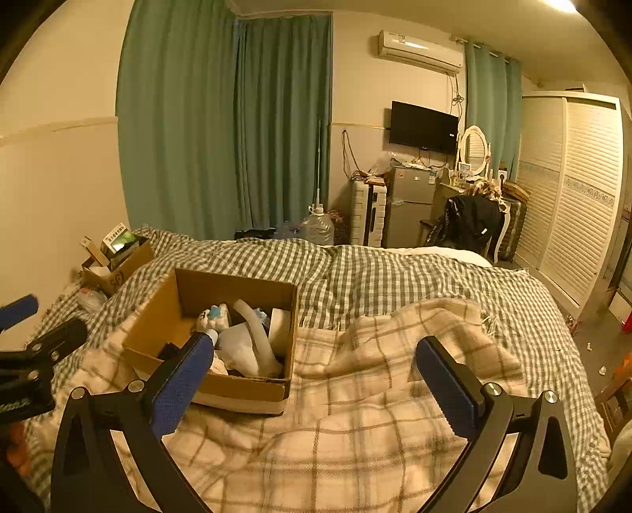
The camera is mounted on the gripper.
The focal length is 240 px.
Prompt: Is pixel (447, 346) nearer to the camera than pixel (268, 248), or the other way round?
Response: pixel (447, 346)

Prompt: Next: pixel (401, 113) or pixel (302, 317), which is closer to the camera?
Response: pixel (302, 317)

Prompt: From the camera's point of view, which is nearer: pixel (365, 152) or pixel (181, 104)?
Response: pixel (181, 104)

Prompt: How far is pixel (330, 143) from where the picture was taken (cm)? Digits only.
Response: 213

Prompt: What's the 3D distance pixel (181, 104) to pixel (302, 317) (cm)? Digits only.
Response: 145

